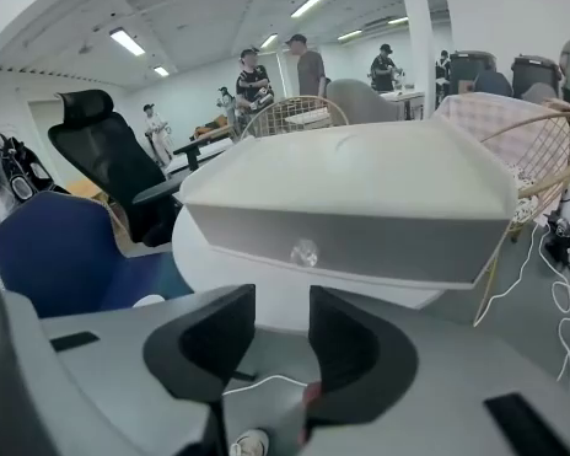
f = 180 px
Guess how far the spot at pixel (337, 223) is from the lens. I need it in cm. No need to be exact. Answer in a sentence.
The scene depth at the spot at pixel (337, 223) is 11 centimetres.

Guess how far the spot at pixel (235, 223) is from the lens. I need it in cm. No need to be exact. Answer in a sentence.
The scene depth at the spot at pixel (235, 223) is 14 centimetres.

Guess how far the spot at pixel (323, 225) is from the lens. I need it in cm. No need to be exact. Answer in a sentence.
The scene depth at the spot at pixel (323, 225) is 11 centimetres.

